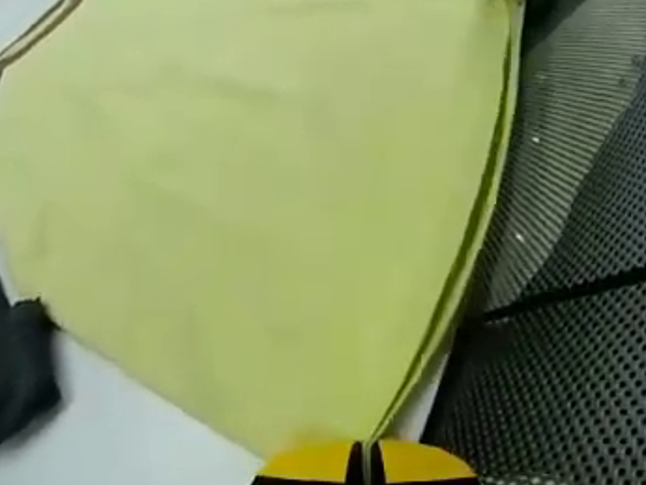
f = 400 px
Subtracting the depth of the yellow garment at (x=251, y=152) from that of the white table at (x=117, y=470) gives -5.6 cm.
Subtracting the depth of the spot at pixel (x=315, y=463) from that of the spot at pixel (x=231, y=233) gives 6.8 cm.
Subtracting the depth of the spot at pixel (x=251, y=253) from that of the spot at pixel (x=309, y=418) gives -2.6 cm.
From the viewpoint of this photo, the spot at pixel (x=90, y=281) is 15.0 cm away.
